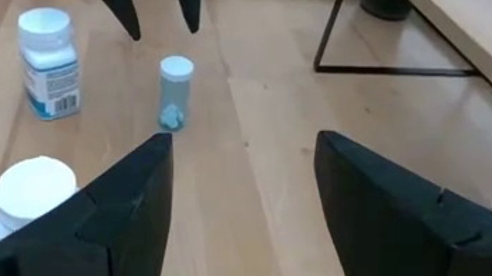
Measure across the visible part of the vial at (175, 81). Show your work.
True size ≈ 6.6 cm
Edge pixels: (174, 130), (176, 55)
Apparent size = √((176 - 174)² + (130 - 55)²) = 75 px
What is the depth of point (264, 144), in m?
0.390
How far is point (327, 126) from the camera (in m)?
0.419
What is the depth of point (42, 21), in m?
0.351
